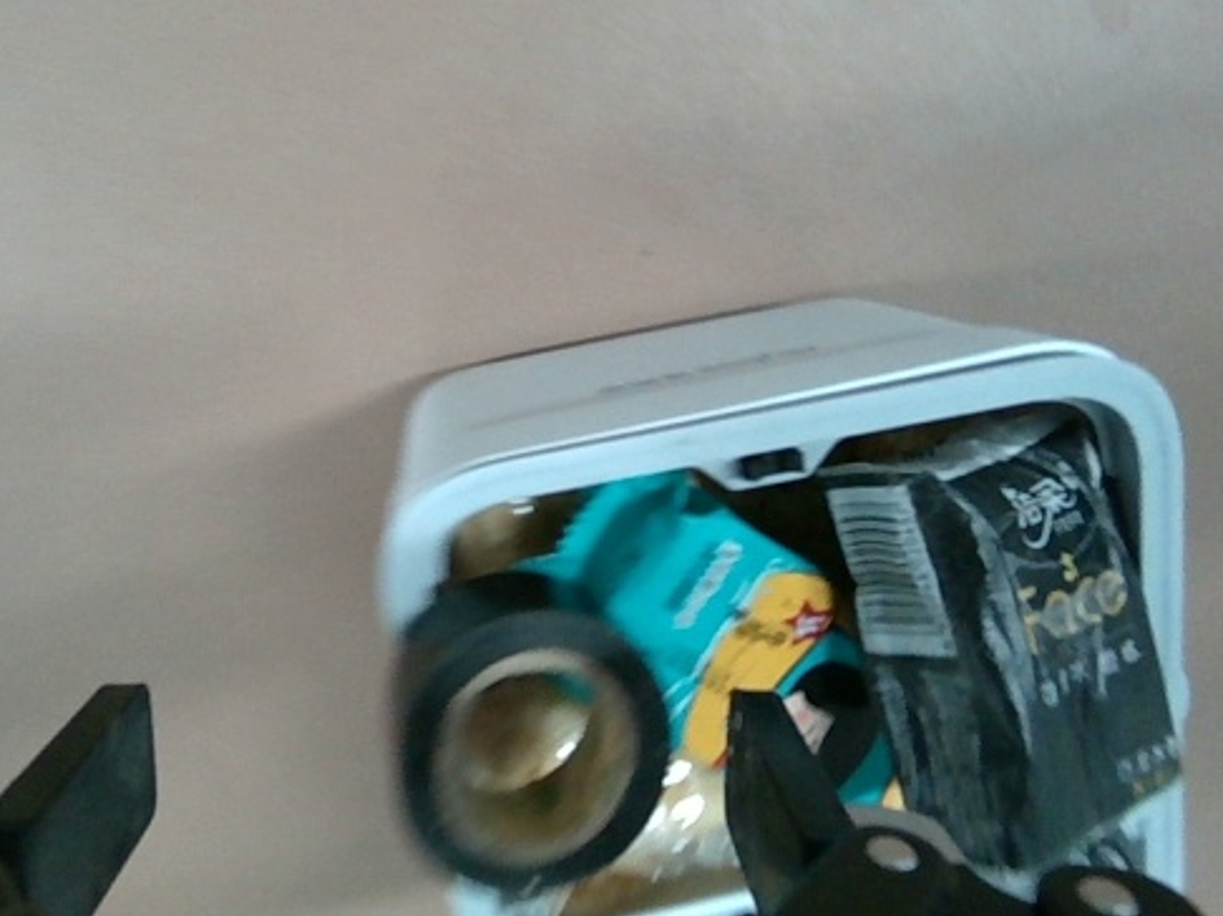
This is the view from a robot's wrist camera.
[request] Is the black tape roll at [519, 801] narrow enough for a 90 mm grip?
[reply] yes
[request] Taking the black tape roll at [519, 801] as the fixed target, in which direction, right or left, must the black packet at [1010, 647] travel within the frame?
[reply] left
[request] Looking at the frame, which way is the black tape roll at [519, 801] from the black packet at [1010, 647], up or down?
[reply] down
